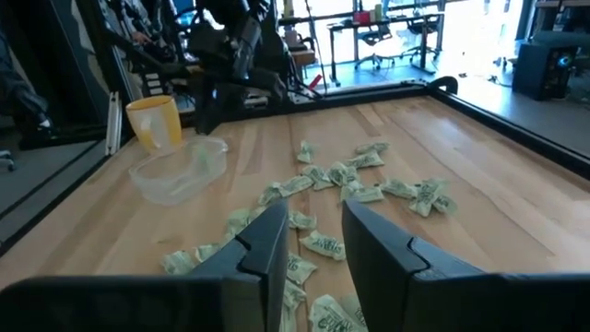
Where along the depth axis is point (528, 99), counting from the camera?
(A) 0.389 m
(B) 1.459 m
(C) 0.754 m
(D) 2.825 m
D
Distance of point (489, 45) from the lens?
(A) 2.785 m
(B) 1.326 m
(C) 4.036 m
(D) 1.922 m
C
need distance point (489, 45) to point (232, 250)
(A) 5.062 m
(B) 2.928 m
A
